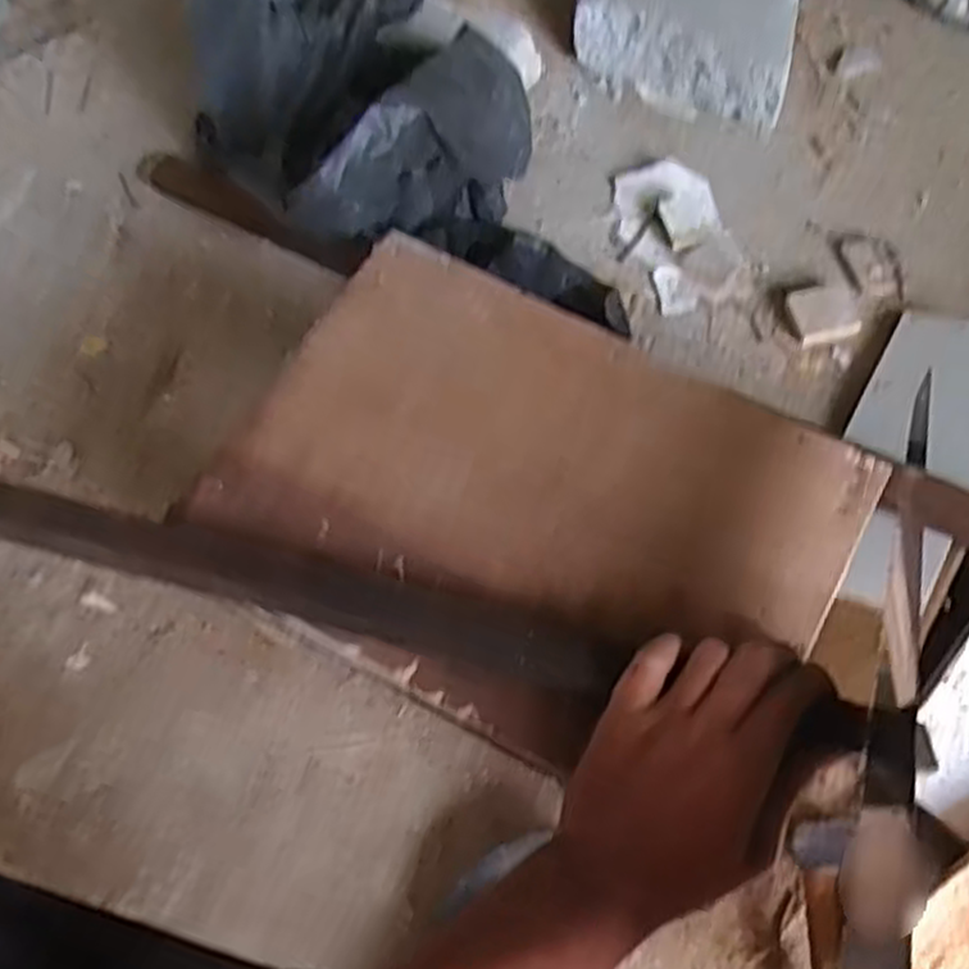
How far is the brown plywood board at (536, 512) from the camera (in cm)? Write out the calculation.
Edge pixels: (263, 399), (813, 653)
Real size ≈ 31.6 cm
Size in the image = √((813 - 263)² + (653 - 399)²) = 606 px
Focal length ≈ 940 px
Distance from the camera = focal length × real size / size in the image = 940 × 31.6 / 606 = 49.0 cm
